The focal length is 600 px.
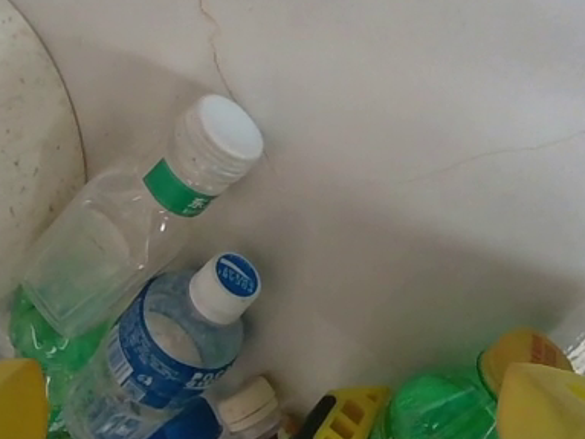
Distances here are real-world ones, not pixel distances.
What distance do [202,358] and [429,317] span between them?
114 millimetres

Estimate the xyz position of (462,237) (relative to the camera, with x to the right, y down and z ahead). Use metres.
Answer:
(0.073, 0.007, 0.263)

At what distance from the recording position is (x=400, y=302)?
0.292 meters

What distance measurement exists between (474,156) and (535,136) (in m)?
0.025

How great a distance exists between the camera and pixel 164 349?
30.1 cm

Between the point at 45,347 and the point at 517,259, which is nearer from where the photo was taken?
the point at 517,259

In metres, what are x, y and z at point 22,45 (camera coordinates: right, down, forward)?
(-0.155, -0.099, 0.329)

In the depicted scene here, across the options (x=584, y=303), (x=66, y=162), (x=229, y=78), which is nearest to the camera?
(x=584, y=303)

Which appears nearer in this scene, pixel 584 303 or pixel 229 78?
pixel 584 303

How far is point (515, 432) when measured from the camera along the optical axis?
98 millimetres

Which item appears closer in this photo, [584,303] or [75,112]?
[584,303]

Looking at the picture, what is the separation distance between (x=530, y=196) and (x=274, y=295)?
147 millimetres

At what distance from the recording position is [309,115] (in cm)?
27.5

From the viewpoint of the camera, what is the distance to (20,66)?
323mm

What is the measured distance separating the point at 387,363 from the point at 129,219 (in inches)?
5.82

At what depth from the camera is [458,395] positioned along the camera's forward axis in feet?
0.841

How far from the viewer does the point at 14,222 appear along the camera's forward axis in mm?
326

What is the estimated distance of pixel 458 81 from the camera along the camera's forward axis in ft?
0.774

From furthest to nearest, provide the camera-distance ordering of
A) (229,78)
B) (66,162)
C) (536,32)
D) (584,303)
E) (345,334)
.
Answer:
(66,162) → (345,334) → (229,78) → (584,303) → (536,32)

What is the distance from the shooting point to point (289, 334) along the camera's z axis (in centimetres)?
33.7

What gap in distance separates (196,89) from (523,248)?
171 mm

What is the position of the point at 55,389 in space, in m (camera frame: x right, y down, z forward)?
(-0.153, 0.109, 0.389)

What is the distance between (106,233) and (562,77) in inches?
8.36
